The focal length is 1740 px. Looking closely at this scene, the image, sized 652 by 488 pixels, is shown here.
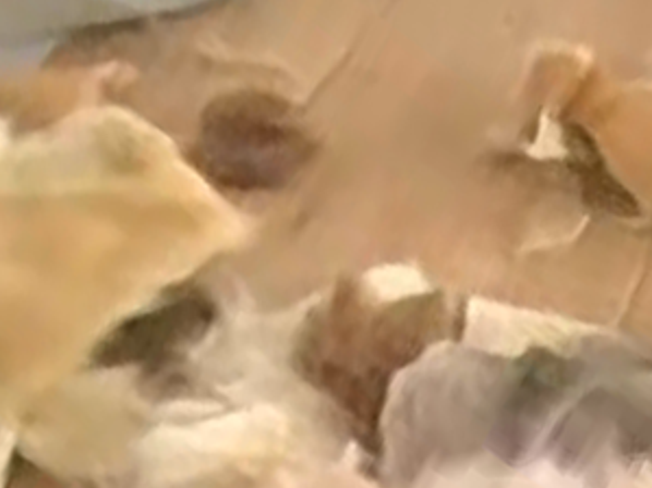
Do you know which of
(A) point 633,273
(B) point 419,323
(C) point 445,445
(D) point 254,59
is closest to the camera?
(C) point 445,445

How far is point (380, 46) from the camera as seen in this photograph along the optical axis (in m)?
0.94

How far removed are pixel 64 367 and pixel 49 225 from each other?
7.2 centimetres

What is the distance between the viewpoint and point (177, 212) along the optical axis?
75.4 centimetres

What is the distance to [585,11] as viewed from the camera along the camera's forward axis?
1.00m

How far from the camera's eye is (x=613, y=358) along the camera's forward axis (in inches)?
25.59

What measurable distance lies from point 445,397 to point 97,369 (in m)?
0.14

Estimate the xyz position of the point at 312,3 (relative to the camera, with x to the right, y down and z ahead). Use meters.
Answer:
(-0.007, -0.140, 1.022)

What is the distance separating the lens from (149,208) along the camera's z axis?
753 millimetres

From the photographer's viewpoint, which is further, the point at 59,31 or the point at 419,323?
the point at 59,31

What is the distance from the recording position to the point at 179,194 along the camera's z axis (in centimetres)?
75.7

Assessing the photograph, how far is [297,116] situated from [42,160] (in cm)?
17.0

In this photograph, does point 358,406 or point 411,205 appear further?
point 411,205

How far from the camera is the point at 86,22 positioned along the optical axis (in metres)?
1.01

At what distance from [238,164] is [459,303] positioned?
202 millimetres

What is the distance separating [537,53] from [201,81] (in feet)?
0.67

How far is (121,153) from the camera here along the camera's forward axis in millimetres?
759

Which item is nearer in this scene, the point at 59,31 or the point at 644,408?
the point at 644,408

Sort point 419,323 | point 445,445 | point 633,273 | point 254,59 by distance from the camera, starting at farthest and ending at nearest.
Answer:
point 254,59, point 633,273, point 419,323, point 445,445

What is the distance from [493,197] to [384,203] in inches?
2.07

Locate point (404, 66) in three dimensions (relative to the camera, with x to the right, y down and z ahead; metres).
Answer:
(0.042, -0.094, 0.928)

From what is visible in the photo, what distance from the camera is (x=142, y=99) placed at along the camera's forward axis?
3.141ft

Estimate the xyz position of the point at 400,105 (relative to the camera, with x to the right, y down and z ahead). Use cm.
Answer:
(3.8, -7.1, 90.0)
